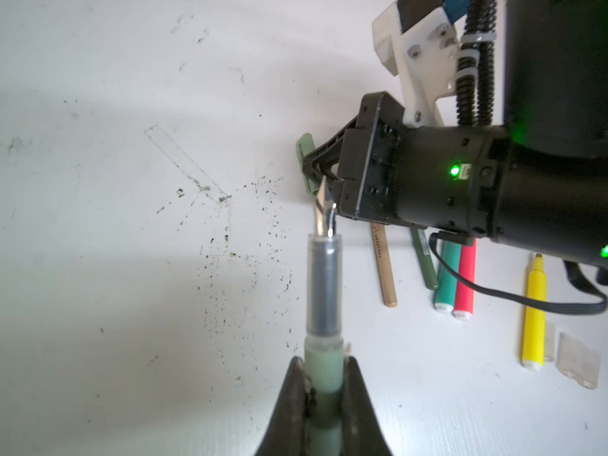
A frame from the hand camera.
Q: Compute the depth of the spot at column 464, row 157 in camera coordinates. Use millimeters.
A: 127 mm.
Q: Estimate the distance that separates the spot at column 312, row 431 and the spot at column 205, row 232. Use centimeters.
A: 15.9 cm.
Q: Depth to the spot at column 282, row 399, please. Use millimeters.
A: 73 mm.
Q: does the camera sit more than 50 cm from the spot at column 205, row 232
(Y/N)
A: N.
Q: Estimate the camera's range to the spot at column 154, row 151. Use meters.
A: 0.215 m.
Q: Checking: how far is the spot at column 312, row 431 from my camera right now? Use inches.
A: 2.9 in.
